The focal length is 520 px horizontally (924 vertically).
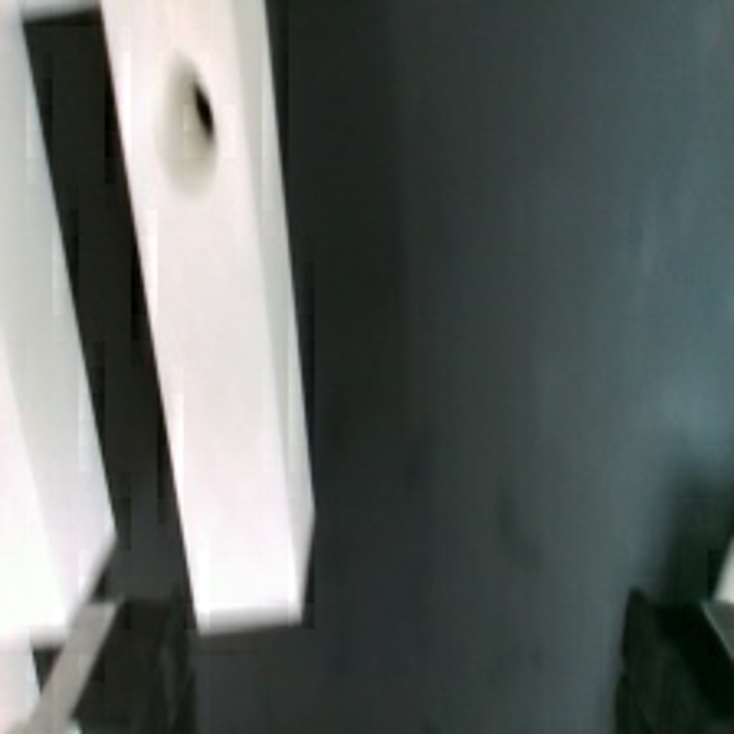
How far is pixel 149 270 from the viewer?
0.429ft

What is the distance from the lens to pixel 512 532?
0.177 metres

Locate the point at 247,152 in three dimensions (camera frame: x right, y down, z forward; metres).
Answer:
(-0.030, -0.028, 0.124)

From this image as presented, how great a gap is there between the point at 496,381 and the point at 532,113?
47 millimetres

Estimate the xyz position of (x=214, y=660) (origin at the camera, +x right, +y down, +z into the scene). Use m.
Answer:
(-0.059, 0.063, 0.193)

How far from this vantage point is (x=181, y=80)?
12.5 centimetres

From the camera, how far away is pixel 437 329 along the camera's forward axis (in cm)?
16.3

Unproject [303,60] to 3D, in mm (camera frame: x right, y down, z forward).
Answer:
(-20, -48, 148)

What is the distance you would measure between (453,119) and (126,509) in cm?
13.3

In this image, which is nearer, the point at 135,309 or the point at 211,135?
the point at 211,135

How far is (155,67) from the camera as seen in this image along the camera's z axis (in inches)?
4.77

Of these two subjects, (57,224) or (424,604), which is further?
(424,604)

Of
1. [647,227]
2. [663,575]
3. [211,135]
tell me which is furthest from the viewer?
[663,575]

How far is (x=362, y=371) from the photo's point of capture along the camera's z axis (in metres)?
0.167

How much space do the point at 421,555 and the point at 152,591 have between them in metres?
0.097

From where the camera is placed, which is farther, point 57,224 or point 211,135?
point 57,224

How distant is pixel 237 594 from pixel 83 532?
0.057 meters

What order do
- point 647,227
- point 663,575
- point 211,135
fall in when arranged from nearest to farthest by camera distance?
point 211,135
point 647,227
point 663,575

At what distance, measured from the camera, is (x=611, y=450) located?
170 millimetres

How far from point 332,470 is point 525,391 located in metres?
0.065

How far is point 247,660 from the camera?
19.3cm

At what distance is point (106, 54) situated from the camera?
14.9cm

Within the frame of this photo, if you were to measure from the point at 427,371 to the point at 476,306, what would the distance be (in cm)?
1.9
